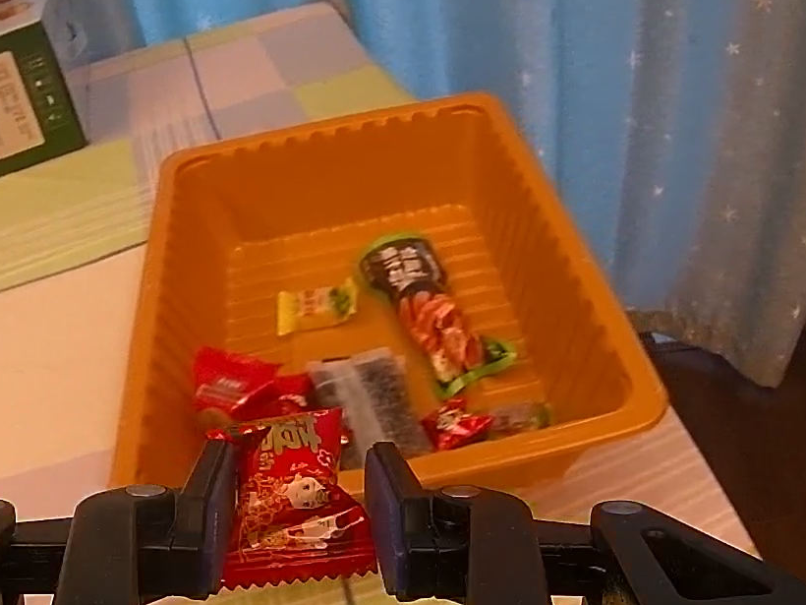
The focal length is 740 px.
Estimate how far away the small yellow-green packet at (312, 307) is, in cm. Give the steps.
Physical size ~ 4.5 cm
Opposite edges: (276, 315), (356, 299)
Apparent size = sqrt((356 - 276)**2 + (315 - 299)**2) = 82 px
Distance = focal length * physical size / apparent size = 740 * 4.5 / 82 = 40.6 cm
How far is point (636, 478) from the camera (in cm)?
29.6
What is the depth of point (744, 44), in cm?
85.0
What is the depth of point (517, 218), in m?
0.381
